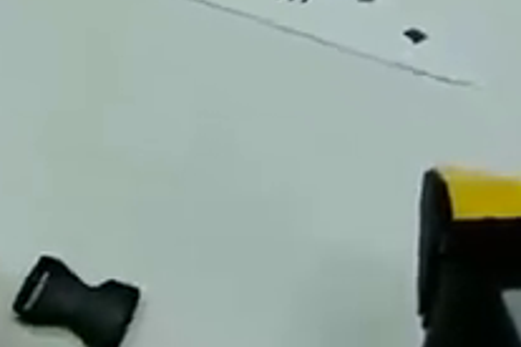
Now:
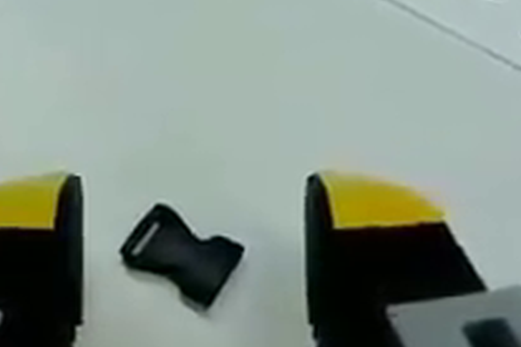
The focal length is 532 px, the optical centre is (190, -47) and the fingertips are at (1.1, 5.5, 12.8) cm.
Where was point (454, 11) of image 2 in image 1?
[325, 21]
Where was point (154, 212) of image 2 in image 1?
[41, 264]
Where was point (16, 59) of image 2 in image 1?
out of view
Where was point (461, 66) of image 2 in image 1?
[342, 74]
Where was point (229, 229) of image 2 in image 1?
[120, 273]
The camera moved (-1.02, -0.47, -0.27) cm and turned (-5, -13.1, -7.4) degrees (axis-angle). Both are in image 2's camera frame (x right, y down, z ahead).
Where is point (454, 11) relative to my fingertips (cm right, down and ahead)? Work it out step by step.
In image 1: (325, 21)
Lens distortion: too large to triangulate
Estimated depth ≈ 21.9 cm
Right of the camera ≈ 12.0 cm
Down from the camera ≈ 2.6 cm
Offset = (right, down, depth) − fingertips = (12.0, 2.6, 21.9) − (1.1, 5.5, 12.8) = (10.9, -2.9, 9.1) cm
Between the fingers? no
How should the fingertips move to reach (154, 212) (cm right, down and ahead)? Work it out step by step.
In image 1: (41, 264)
Lens distortion: too large to triangulate
Estimated depth ≈ 13.4 cm
Right of the camera ≈ -1.0 cm
Down from the camera ≈ 7.2 cm
Offset = (right, down, depth) − fingertips = (-1.0, 7.2, 13.4) − (1.1, 5.5, 12.8) = (-2.1, 1.7, 0.6) cm
Between the fingers? maybe
